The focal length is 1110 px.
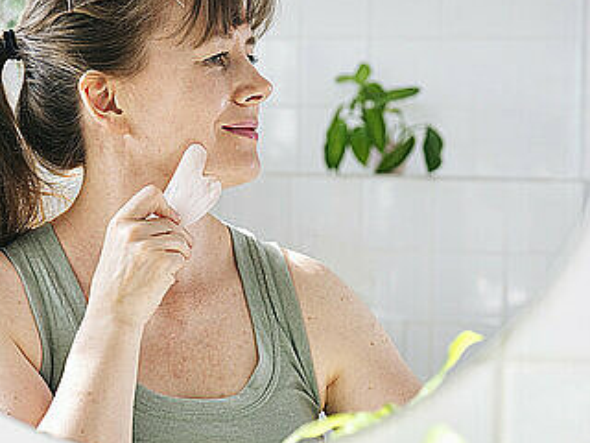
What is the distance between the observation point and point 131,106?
84 cm

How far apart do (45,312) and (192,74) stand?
221 millimetres

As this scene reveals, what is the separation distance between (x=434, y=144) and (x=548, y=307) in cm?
16

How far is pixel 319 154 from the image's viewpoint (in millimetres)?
839

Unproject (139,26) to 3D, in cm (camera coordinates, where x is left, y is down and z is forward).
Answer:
(12, -15, 83)

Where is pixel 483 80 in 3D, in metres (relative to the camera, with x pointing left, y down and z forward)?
(-0.14, -0.10, 0.83)

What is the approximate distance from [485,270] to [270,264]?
16 centimetres

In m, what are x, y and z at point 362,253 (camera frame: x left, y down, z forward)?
(-0.05, 0.02, 0.84)

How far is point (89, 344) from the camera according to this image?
0.86 meters

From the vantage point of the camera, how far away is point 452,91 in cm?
83

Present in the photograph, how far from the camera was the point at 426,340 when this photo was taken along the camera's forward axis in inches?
33.7

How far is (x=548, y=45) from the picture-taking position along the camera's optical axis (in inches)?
33.0

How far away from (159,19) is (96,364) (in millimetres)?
271

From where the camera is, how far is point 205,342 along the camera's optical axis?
0.86 meters

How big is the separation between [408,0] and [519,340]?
10.9 inches

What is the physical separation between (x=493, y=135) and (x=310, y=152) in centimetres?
14

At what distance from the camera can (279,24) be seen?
0.83 meters

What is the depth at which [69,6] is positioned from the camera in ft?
2.75
